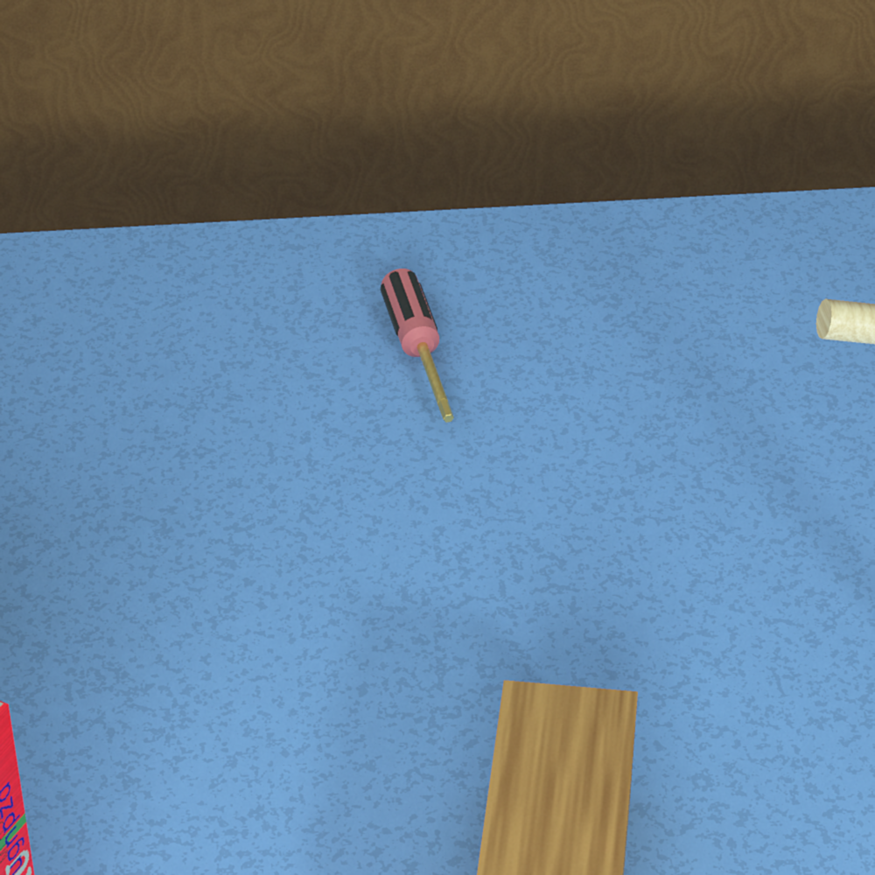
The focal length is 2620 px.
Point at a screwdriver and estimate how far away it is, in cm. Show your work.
Location: (415, 326)
Endpoints: (405, 352), (439, 339)
Apparent span = sqrt((439 - 405)^2 + (352 - 339)^2) = 36 px
Actual span ≈ 1.5 cm
Distance from the camera = focal length * actual span / apparent span = 2620 * 1.5 / 36 = 109.2 cm
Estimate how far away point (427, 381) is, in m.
1.065
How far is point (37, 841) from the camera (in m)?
0.880
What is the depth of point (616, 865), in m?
0.807
